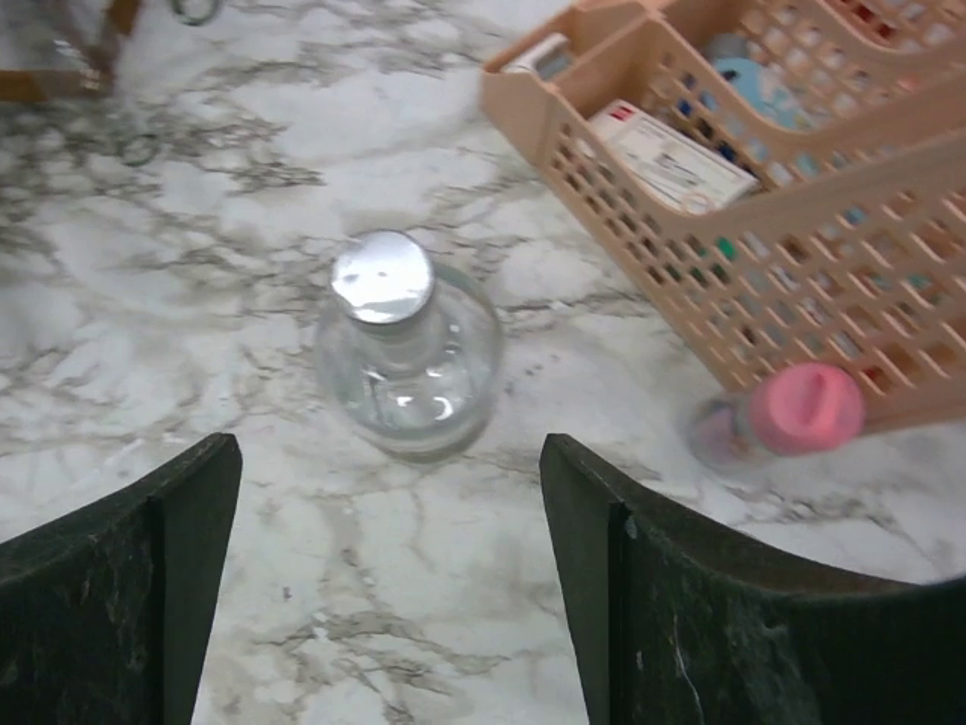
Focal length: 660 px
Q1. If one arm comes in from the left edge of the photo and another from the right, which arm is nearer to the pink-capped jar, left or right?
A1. right

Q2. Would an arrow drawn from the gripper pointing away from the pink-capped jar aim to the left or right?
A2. left

